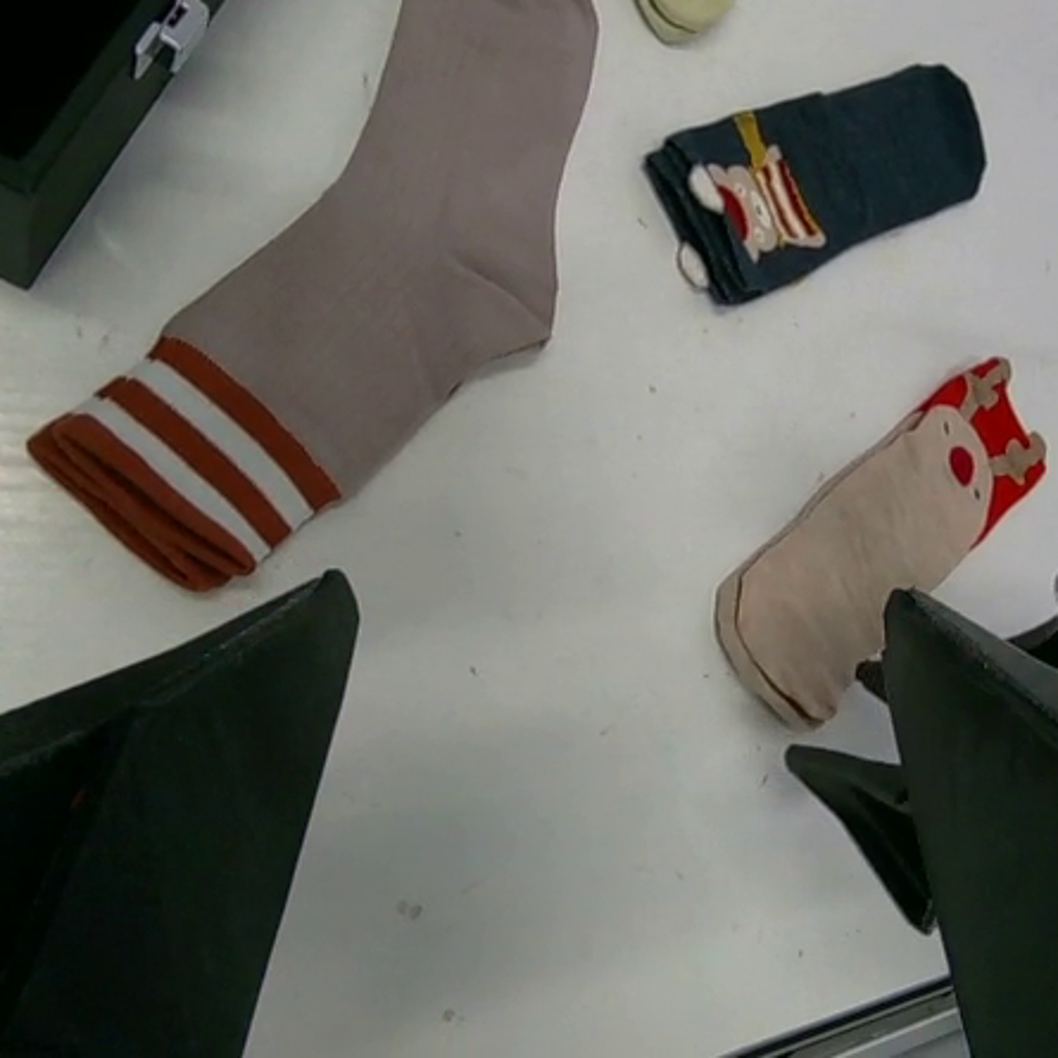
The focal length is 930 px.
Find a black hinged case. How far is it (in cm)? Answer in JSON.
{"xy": [46, 29], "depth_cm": 24.1}
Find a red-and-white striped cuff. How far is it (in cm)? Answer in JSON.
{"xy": [189, 469], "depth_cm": 29.0}
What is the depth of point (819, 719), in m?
0.42
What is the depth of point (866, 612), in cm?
45.1
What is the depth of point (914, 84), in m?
0.53
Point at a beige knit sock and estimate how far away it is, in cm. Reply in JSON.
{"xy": [279, 391], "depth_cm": 30.9}
